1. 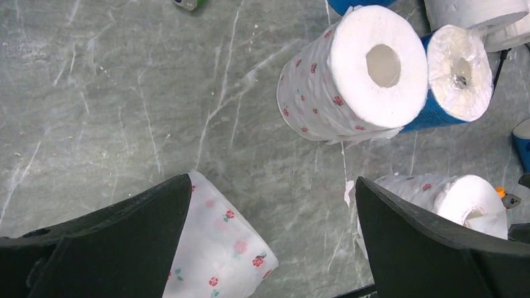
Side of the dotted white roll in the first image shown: right.
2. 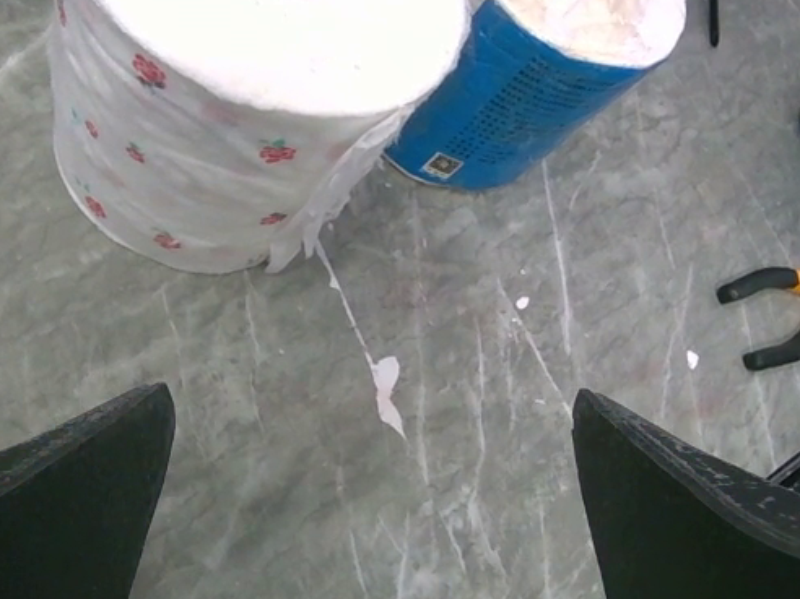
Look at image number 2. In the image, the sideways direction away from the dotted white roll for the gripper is right.
